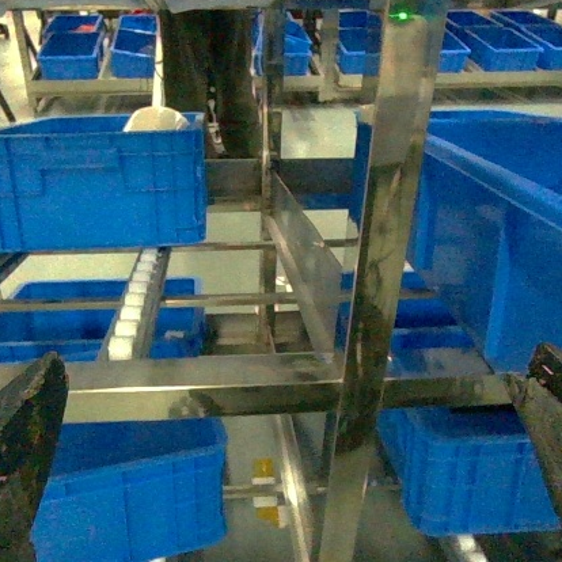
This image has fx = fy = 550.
**Give the along-axis distance from the fingertip plane to the rack at (289,388). (Unit: m) Tell me briefly.**
Roughly 0.271 metres.

**Teleop question: on the wrist feed, do I drive up or down to aim at the rack at (289,388)? Tell me briefly.**
Down, in its own frame.

